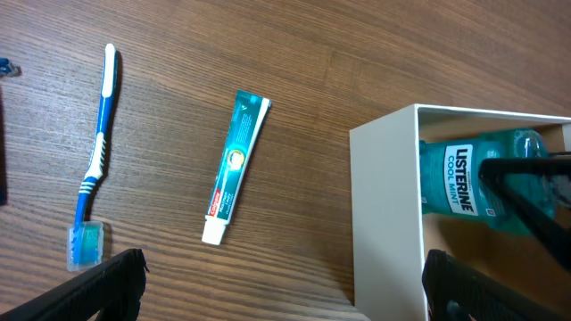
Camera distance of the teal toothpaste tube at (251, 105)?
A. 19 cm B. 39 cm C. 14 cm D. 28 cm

D

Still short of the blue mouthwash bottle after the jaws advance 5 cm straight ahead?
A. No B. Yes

B

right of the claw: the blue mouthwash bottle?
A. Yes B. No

A

